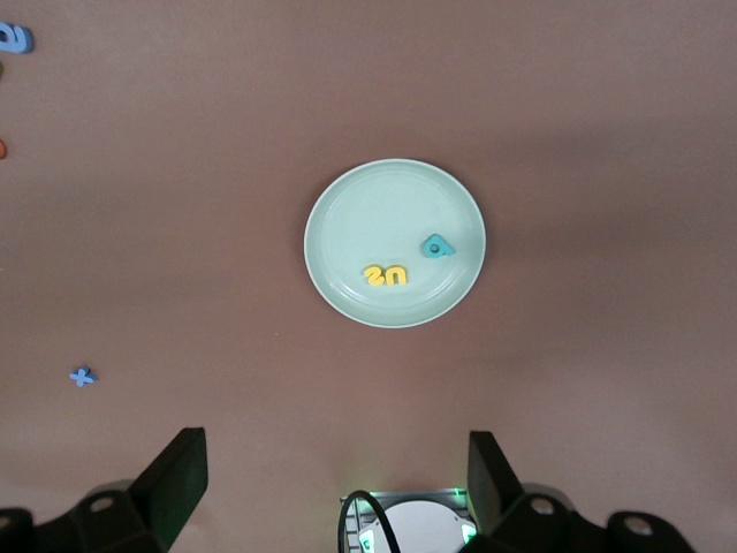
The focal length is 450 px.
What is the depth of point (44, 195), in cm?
48.8
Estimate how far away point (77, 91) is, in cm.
44.2
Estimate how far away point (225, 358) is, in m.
0.581
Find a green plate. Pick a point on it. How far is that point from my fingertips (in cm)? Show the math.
Where the fingertips would meet: at (342, 440), depth ≈ 16.4 cm
Green plate: at (374, 218), depth ≈ 49.6 cm
Ahead = object depth - fingertip depth = 49.6 - 16.4 = 33.2 cm
Right of the fingertips ≈ 1.5 cm
Down from the fingertips ≈ -12.6 cm
Total distance = sqrt(ahead^2 + right^2 + down^2) = sqrt(33.2^2 + 1.5^2 + (-12.6)^2) = 35.5 cm
